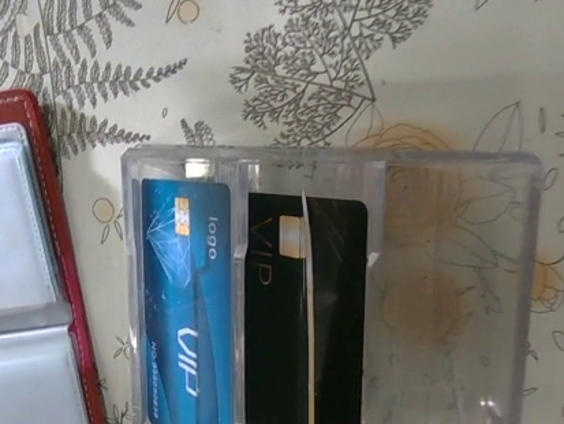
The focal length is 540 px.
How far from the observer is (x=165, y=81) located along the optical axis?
0.604 ft

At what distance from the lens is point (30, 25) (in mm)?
189

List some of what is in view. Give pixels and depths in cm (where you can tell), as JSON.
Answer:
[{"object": "clear box", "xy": [451, 289]}, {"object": "black card", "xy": [335, 316], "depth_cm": 12.0}, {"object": "blue card", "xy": [186, 316], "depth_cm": 15.8}]

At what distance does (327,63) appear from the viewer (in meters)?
0.176

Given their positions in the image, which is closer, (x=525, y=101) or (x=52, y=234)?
(x=525, y=101)

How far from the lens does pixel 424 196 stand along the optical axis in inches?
6.83

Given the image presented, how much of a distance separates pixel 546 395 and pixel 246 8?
0.165m

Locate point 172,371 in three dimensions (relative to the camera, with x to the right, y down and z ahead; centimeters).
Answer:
(-3.4, 5.0, 16.6)

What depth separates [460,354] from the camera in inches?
6.93

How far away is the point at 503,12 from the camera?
16.8cm

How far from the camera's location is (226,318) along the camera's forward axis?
0.467ft

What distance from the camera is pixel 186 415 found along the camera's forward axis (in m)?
0.162

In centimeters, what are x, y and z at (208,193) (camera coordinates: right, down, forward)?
(-2.0, -0.5, 14.6)

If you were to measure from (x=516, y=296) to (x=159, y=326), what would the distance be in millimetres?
119

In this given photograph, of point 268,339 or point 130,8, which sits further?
point 130,8

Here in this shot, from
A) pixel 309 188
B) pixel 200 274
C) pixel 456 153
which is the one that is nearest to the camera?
pixel 309 188

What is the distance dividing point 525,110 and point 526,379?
0.296ft
